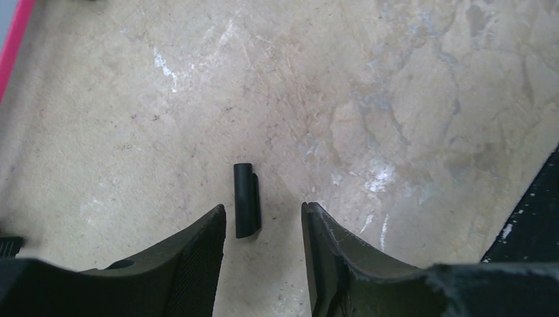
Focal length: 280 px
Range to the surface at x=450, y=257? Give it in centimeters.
It's about 18 cm away.

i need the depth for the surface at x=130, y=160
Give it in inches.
It's 6 in away.

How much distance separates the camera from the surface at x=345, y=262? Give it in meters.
Somewhere near 0.08 m.

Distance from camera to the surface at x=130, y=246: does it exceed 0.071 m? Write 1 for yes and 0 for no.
1

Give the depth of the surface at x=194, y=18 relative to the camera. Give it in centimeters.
Maybe 17 cm.

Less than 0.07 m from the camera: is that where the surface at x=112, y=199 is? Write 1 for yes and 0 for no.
0

